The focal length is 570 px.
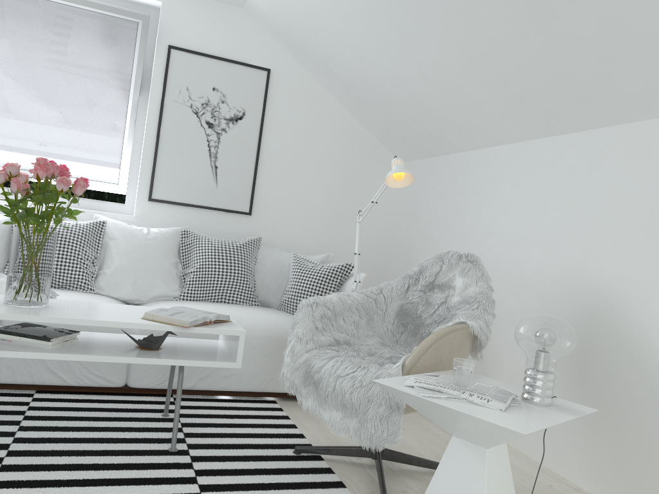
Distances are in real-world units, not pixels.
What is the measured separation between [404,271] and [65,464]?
9.04ft

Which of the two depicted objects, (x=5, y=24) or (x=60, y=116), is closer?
(x=5, y=24)

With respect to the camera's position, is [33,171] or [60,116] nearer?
[33,171]

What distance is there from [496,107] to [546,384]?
1.78 m

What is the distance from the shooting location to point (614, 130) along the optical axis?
8.47 feet

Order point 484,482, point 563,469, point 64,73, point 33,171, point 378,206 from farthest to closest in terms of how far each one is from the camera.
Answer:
point 378,206
point 64,73
point 563,469
point 33,171
point 484,482

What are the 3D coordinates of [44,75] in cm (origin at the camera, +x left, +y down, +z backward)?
(189, -114, -379)

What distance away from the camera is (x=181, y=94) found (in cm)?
394

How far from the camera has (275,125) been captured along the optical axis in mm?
4185

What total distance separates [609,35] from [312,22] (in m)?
1.92

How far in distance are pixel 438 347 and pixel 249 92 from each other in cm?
267

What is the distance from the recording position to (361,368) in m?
2.18

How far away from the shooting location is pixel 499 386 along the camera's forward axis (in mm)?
1943

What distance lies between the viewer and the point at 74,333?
7.74ft

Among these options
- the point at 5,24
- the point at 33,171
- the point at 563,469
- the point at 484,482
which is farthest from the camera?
the point at 5,24

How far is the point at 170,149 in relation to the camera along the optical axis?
3.93 m

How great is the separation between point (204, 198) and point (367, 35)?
1595 mm

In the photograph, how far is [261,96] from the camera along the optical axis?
4.13 m

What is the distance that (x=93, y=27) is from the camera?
3.71 meters

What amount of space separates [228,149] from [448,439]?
243 centimetres

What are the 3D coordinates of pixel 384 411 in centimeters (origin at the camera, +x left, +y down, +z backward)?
(-20, 59, -204)

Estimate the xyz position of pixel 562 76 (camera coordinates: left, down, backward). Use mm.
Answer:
(-1036, -758, -2542)
